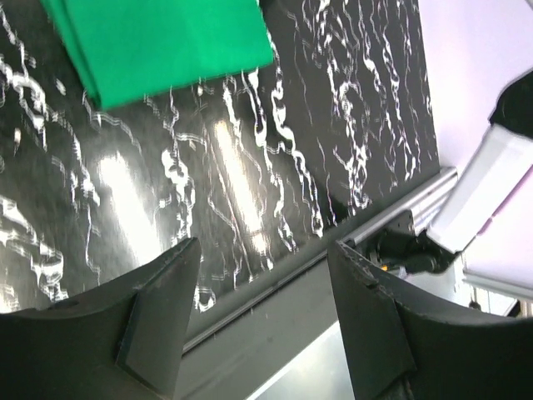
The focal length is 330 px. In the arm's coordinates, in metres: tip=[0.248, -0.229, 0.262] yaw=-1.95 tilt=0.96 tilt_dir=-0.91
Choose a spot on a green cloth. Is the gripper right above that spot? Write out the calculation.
Green cloth: pixel (132, 49)
Going straight down, the gripper lands at: (129, 204)
Gap right in the image ~ -0.003 m
Gap up in the image ~ 0.154 m
Image right, in the arm's axes = (cos(yaw), sin(yaw)) = (cos(-1.95), sin(-1.95)) = (-0.370, -0.929)
Image up, in the arm's axes = (-sin(yaw), cos(yaw)) = (0.929, -0.370)
Move = gap right * image right + gap up * image up = -0.003 * (-0.370, -0.929) + 0.154 * (0.929, -0.370) = (0.144, -0.054) m
New position = tip + move = (0.248, -0.229) + (0.144, -0.054) = (0.392, -0.283) m
Length of the move = sqrt(0.144**2 + (-0.054)**2) = 0.154 m
Lined up (within 0.02 m)? 0.154 >= 0.02, so no
